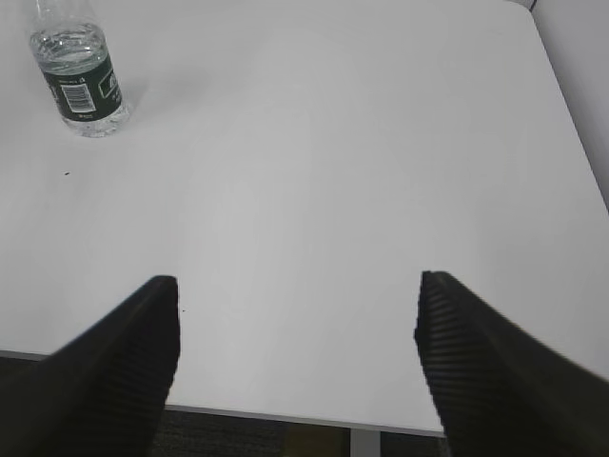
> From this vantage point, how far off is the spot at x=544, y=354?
Estimated at 0.081 m.
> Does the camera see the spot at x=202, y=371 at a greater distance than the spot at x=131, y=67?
No.
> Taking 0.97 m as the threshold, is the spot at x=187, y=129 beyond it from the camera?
No.
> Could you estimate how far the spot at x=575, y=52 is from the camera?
About 0.565 m.
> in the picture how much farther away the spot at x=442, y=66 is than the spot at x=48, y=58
By about 0.183 m.
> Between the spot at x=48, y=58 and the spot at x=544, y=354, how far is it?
Roughly 0.417 m.
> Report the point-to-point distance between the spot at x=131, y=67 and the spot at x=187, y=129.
They're about 0.115 m apart.
